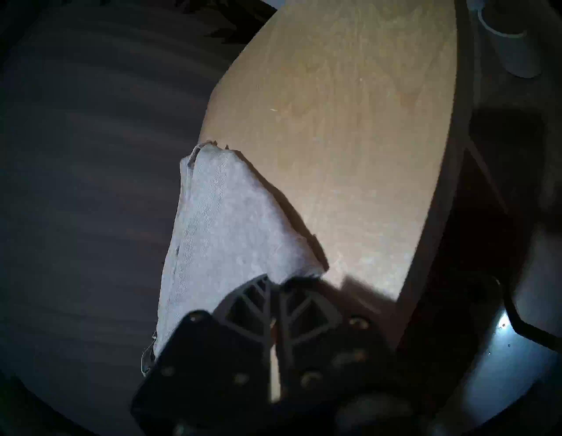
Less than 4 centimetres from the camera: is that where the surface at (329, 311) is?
nope
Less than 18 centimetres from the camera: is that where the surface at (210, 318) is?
yep
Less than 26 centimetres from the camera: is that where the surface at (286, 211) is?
yep
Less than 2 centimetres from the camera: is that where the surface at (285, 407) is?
nope
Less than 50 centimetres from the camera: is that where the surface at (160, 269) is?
nope
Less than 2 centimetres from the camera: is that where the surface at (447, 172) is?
nope
